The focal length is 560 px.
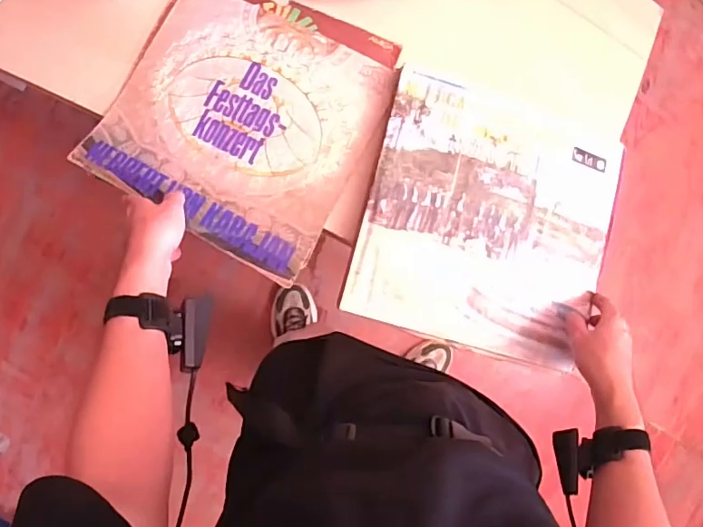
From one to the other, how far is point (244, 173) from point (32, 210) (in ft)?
3.51

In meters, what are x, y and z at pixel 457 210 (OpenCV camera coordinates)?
(0.127, -0.063, 0.659)

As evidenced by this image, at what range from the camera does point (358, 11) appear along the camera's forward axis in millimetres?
672

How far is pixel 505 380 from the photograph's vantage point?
1490mm

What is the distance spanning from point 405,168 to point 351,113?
0.10 meters

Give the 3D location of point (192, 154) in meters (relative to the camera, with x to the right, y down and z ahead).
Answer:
(-0.196, -0.139, 0.674)

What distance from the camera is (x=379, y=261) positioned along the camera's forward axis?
2.146 ft

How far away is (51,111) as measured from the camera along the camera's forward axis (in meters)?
1.41

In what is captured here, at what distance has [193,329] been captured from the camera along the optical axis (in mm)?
514

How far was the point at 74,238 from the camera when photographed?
142.6 cm

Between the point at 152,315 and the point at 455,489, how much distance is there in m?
0.30

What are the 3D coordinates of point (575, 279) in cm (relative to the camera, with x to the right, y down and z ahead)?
(28.3, 1.7, 66.9)

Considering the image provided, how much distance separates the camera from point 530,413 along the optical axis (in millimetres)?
1509

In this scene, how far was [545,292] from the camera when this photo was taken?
26.21 inches

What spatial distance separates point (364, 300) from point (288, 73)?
0.30 m

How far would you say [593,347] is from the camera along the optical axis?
557 millimetres

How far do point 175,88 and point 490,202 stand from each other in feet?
1.37
